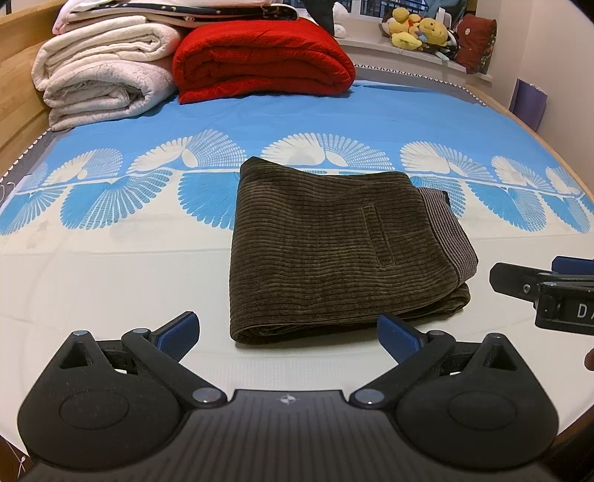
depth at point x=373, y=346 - 11.0 in.
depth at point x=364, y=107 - 29.5 in.
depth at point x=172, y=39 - 24.7 in.
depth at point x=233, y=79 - 28.5 in.
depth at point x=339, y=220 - 13.5 in.
